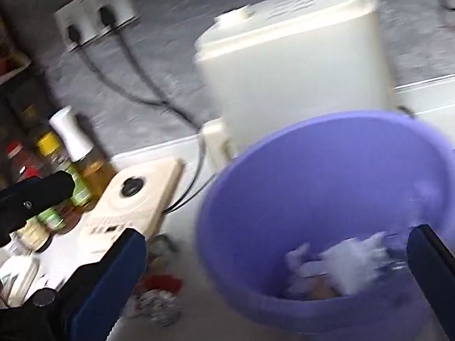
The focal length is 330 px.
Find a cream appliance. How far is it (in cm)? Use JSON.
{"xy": [294, 56], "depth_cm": 29.0}
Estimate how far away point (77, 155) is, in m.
0.60
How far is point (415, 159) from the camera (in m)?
0.25
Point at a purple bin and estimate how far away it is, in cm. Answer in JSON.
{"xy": [330, 178], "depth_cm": 31.6}
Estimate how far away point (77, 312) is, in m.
0.06
